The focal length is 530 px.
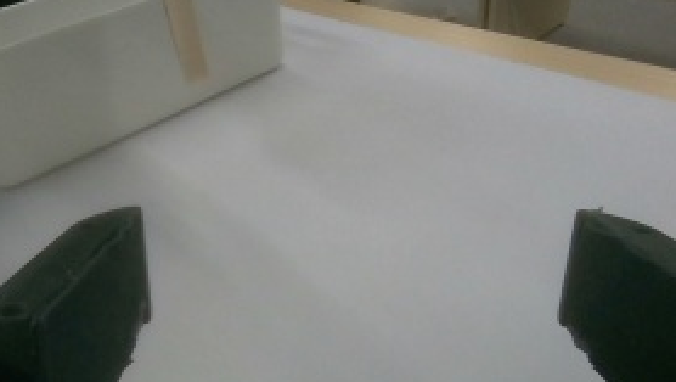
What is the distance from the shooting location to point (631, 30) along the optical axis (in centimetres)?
219.2

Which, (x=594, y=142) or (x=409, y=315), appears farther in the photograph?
(x=594, y=142)

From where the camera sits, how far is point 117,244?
0.082 meters

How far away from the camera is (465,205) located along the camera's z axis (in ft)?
1.009

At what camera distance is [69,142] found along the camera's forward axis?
367 mm

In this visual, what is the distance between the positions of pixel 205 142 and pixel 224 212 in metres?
0.088

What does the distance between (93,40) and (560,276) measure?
0.319 meters

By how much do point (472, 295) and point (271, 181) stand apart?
149mm

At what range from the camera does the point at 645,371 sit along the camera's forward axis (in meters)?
0.080

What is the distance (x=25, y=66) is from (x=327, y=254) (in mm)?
228

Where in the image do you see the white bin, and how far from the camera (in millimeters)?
(83, 66), 351 millimeters

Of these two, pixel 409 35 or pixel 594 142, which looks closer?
pixel 594 142

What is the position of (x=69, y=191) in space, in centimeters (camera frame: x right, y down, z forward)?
(-18.4, 0.0, 35.0)

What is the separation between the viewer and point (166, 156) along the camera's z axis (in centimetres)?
37.4

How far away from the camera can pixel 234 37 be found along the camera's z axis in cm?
42.5

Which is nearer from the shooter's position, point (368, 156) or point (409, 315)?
point (409, 315)

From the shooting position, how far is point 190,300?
264mm

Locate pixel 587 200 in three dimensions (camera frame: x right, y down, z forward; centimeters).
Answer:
(13.9, 0.6, 30.3)
